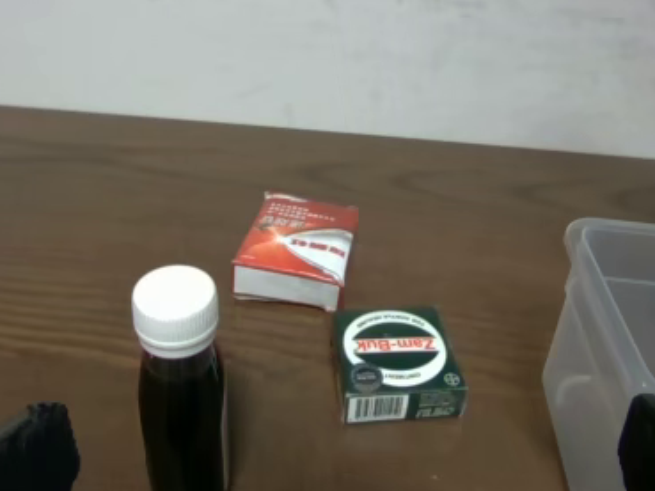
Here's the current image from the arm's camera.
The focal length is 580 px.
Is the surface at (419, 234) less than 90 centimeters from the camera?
yes
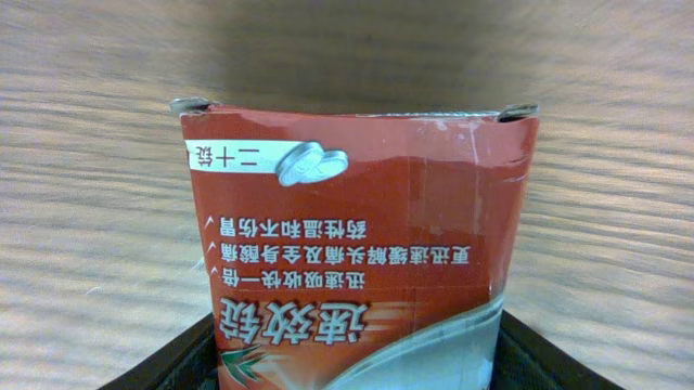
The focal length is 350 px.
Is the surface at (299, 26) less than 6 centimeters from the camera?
no
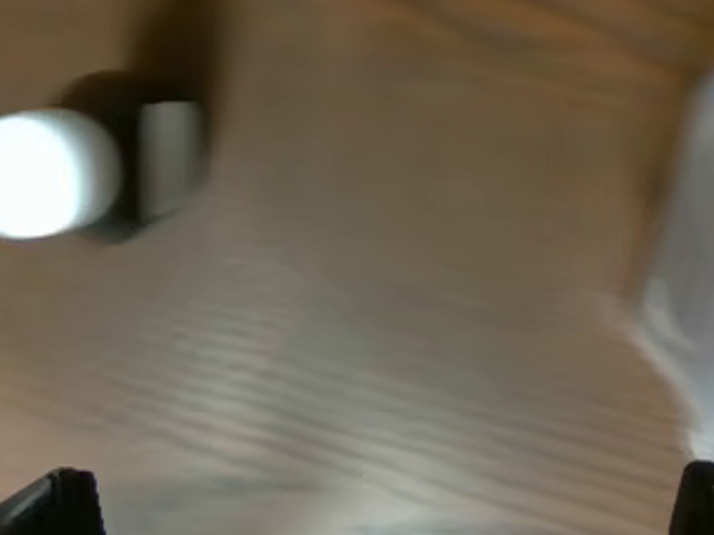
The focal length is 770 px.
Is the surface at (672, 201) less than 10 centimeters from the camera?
no
